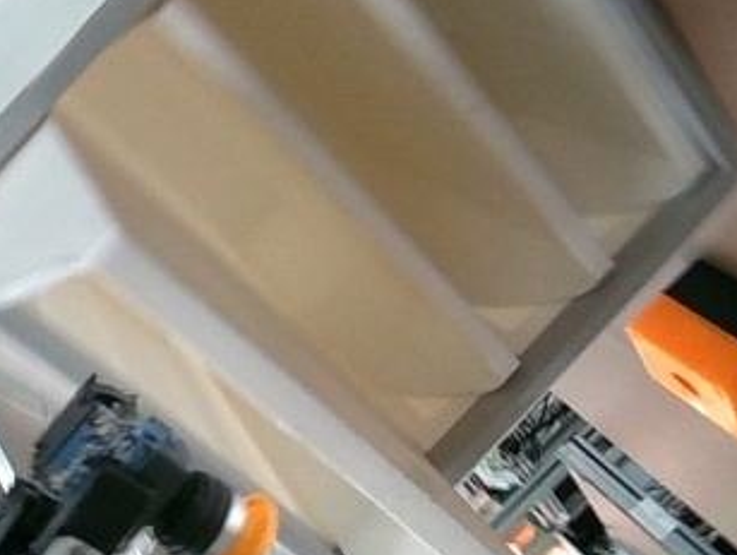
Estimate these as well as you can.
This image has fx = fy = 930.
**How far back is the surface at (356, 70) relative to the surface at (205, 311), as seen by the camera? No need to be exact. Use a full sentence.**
From the viewpoint, the surface at (356, 70) is farther than the surface at (205, 311) by approximately 95 mm.

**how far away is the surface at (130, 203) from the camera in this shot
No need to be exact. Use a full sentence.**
The z-distance from the camera to the surface at (130, 203) is 333 mm.

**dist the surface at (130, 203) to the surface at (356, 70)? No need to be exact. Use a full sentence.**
Measured in 3D, the distance from the surface at (130, 203) to the surface at (356, 70) is 127 mm.

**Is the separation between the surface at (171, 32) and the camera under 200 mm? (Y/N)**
N

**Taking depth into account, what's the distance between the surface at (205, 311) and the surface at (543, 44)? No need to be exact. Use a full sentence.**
The actual distance between the surface at (205, 311) and the surface at (543, 44) is close to 225 mm.

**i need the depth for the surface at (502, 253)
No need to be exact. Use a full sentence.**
The estimated depth of the surface at (502, 253) from the camera is 471 mm.

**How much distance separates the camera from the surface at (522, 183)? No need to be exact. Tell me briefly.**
The surface at (522, 183) sits 450 mm from the camera.

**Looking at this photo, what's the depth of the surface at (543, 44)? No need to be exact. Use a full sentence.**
In this image, the depth of the surface at (543, 44) is roughly 446 mm.

